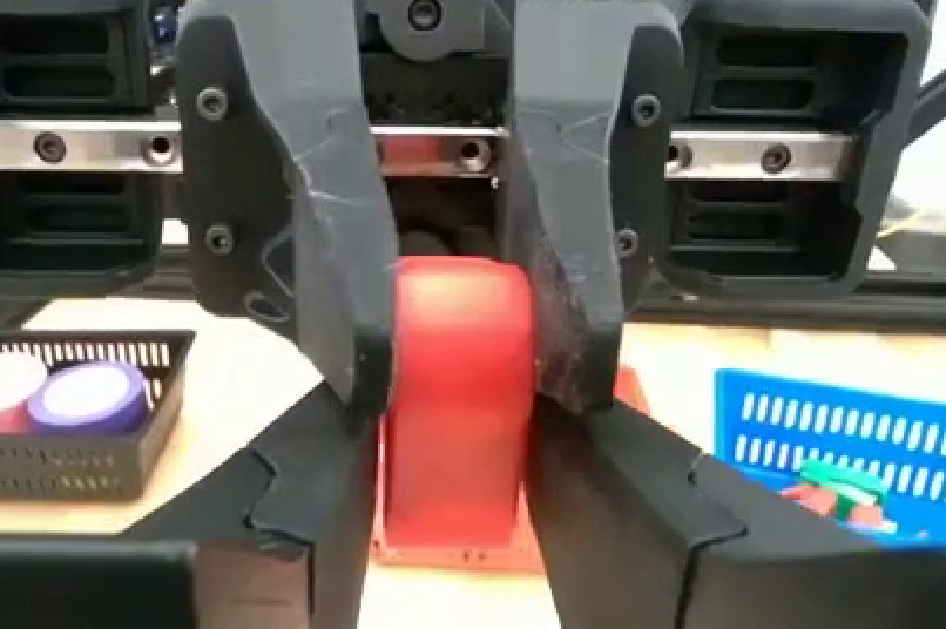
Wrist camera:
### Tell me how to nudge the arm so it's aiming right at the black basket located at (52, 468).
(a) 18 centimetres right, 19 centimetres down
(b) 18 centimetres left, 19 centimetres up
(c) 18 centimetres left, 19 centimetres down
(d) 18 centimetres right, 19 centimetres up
c

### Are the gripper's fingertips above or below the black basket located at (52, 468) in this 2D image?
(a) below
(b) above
b

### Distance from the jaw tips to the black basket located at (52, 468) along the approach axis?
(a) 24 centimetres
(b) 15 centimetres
a

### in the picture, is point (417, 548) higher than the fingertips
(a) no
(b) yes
a

